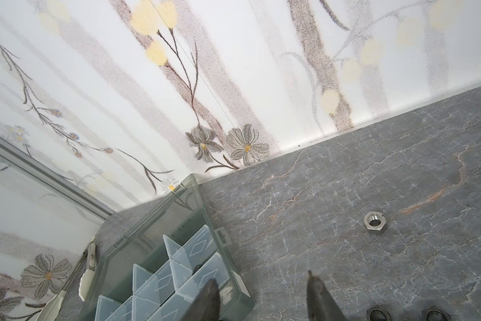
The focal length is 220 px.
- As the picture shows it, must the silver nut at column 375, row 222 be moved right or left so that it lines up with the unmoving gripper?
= left
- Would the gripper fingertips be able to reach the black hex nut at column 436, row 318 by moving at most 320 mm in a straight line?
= Yes.
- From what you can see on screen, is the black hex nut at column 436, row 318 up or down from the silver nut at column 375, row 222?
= down
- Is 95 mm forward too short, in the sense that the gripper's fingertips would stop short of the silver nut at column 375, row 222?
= Yes.
